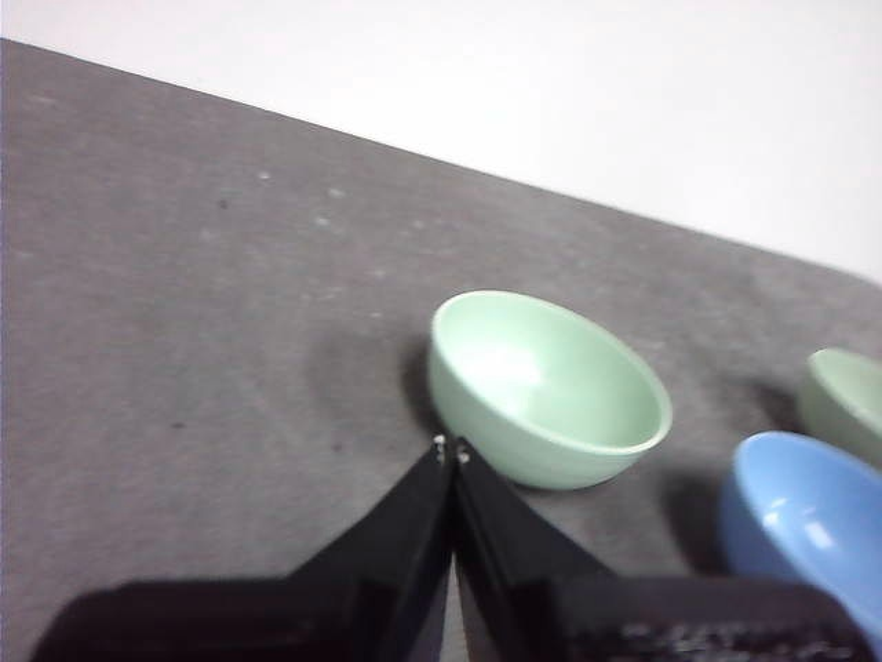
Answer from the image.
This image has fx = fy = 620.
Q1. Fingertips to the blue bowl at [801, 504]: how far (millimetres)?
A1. 324

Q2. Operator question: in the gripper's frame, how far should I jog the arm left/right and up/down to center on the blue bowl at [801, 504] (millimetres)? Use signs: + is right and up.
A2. 206, -153

